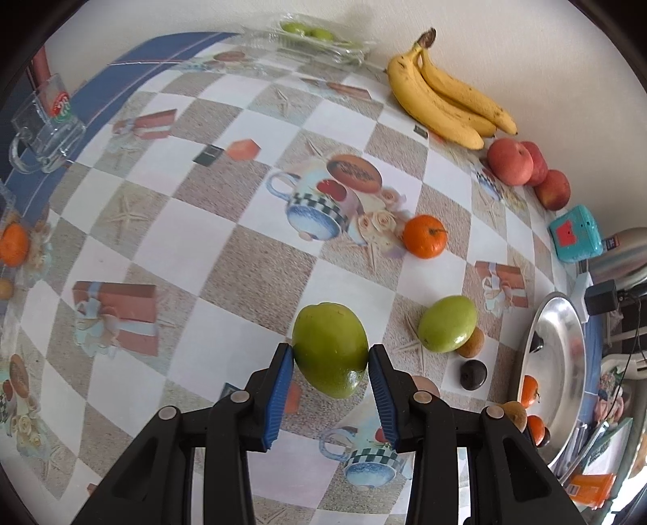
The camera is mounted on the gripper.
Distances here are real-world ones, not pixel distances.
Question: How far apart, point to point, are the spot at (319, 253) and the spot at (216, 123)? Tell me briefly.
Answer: Roughly 17.1 centimeters in a straight line.

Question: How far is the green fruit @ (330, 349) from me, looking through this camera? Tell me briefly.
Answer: Maybe 11.0 centimeters.

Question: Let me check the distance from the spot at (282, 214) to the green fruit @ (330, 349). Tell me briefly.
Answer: roughly 11.5 centimeters

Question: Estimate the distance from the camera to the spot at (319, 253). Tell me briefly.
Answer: Its depth is about 18.0 centimeters.

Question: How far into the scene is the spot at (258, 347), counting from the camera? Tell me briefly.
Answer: That's 15.3 centimeters.

